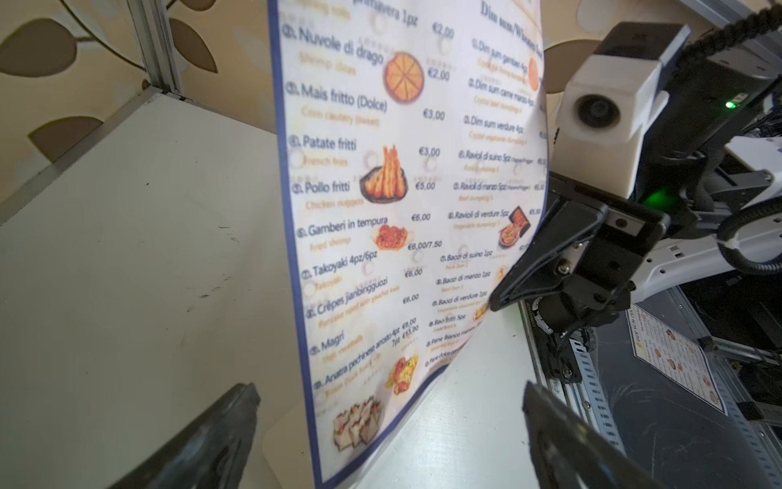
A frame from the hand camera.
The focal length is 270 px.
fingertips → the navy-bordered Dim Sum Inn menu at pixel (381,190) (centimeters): 7.2
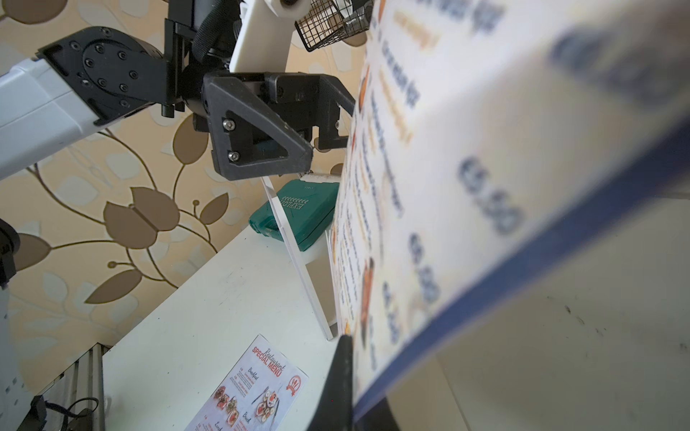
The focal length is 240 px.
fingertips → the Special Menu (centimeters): 37.1
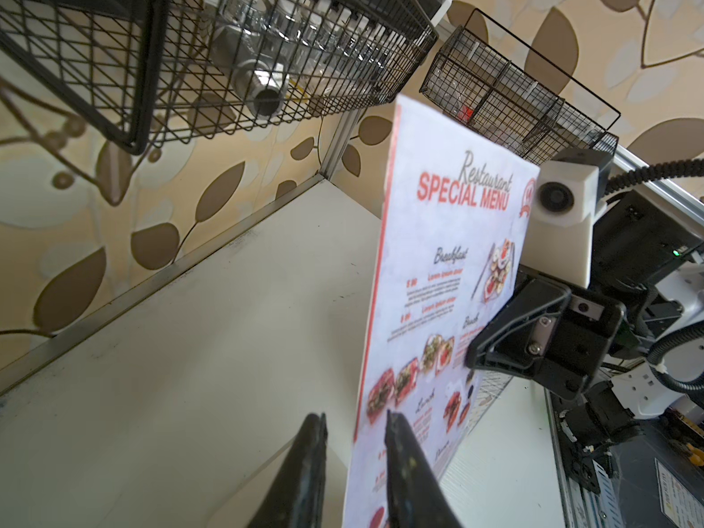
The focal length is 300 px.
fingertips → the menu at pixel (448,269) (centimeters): 6.4
